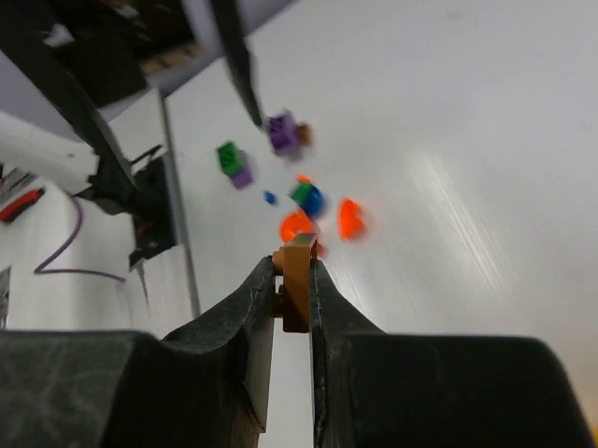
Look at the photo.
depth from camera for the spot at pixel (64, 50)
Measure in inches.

8.6 inches

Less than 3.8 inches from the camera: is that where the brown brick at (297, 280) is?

no

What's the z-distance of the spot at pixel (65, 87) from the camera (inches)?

7.8 inches

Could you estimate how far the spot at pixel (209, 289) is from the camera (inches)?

22.2 inches

